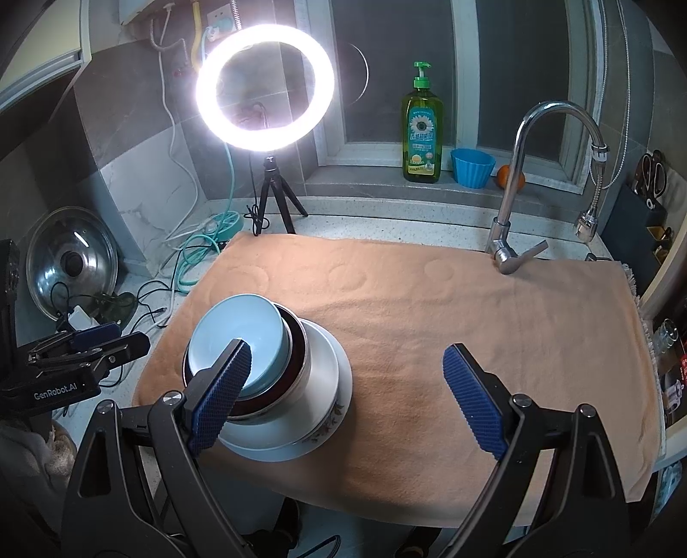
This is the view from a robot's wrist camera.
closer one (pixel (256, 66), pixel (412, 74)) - pixel (256, 66)
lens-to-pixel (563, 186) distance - 52 cm
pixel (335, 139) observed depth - 65 cm
